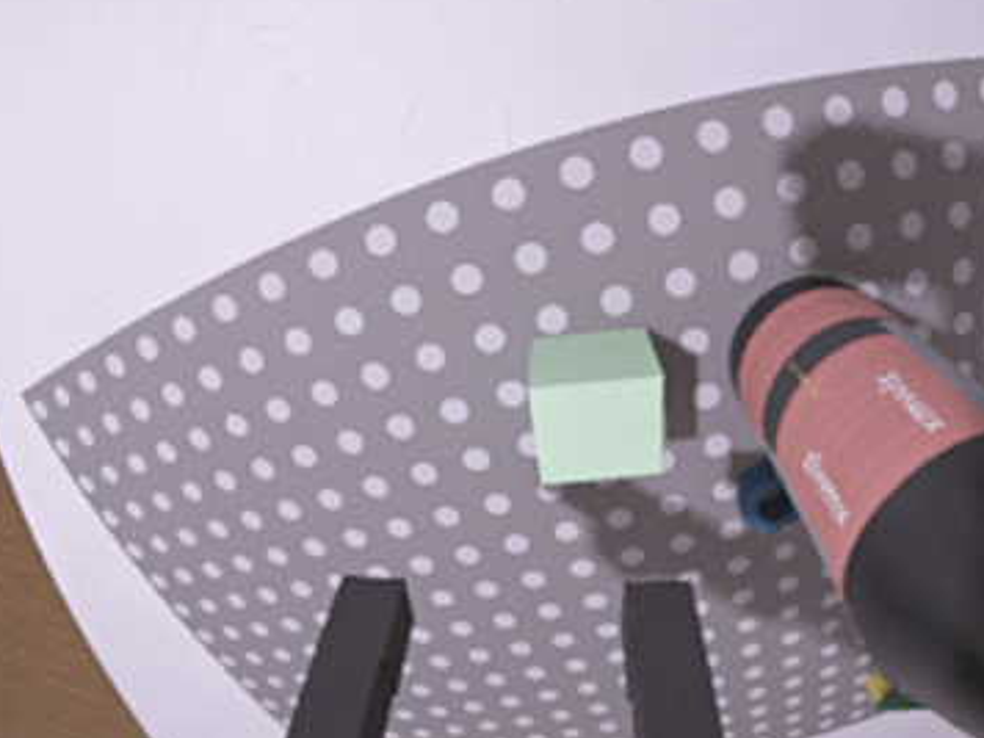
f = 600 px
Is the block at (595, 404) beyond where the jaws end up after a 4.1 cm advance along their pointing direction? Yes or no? Yes.
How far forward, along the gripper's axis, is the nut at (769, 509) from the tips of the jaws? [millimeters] 92 mm in the pointing direction.
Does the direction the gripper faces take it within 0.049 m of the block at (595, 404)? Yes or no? Yes.
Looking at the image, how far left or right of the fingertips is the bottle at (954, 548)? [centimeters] From here, 7.9 cm to the right.
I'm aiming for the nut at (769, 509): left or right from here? Right.
